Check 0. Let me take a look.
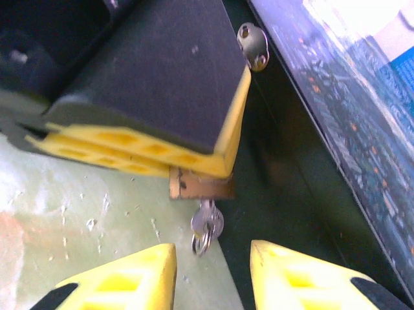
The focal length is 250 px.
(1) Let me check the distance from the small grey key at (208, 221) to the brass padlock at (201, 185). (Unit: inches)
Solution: around 2.2in
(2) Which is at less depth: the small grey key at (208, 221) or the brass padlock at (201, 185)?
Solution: the brass padlock
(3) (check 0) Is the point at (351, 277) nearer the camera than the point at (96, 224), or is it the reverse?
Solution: the point at (351, 277)
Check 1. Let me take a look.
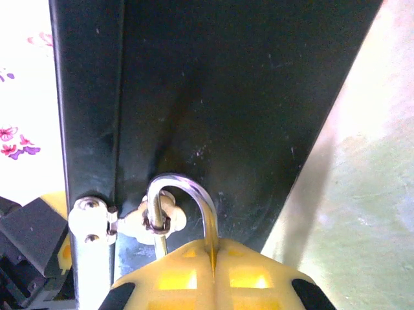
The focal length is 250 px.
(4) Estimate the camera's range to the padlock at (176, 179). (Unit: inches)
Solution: around 3.2in
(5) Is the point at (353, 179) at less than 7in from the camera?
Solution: yes
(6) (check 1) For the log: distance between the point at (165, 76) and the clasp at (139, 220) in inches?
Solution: around 2.2in
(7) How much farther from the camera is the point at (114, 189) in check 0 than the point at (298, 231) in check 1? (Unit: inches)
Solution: 1.0in
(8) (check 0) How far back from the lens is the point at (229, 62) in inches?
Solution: around 2.8in
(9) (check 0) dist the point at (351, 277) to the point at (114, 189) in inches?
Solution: around 4.2in
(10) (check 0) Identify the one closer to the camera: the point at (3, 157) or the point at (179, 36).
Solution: the point at (179, 36)
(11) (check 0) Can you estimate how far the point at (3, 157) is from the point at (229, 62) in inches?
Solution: around 4.1in
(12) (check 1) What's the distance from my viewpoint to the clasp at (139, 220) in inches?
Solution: around 3.8in
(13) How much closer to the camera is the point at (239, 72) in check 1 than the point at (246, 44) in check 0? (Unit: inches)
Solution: 1.3in
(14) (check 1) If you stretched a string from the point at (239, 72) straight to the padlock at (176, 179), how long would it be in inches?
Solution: around 1.5in
